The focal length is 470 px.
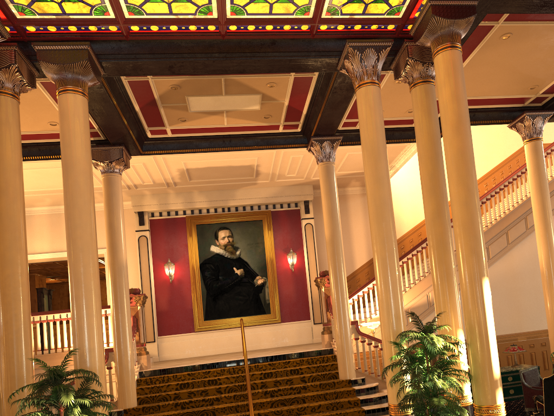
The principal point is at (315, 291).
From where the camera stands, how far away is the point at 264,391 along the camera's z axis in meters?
9.06

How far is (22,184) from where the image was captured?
591 centimetres

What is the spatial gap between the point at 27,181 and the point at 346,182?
28.1 ft

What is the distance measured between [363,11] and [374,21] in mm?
271

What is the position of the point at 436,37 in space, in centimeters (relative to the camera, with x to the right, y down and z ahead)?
(151, -322, 595)

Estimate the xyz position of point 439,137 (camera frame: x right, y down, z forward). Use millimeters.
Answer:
(1757, -2199, 6699)

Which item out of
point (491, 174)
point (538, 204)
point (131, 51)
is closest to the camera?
point (131, 51)

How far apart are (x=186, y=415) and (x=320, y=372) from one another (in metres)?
2.77

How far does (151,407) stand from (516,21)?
8688 mm

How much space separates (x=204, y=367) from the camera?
33.0 feet

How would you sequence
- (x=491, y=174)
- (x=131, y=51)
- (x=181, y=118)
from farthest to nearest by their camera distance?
(x=491, y=174)
(x=181, y=118)
(x=131, y=51)

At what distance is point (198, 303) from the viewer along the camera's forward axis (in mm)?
13812

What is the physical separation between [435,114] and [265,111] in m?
3.56

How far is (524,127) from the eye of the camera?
969 centimetres

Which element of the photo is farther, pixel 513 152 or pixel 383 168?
pixel 513 152

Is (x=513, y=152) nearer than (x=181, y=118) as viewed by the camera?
No

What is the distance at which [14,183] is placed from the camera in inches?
227

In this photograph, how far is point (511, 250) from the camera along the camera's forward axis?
1173 centimetres

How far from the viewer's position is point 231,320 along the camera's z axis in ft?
45.7

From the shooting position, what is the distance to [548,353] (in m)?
11.6

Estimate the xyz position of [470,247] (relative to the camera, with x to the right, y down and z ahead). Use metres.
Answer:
(1.90, -0.54, 5.72)

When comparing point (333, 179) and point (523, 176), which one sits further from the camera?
point (523, 176)

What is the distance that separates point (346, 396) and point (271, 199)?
7.23 meters
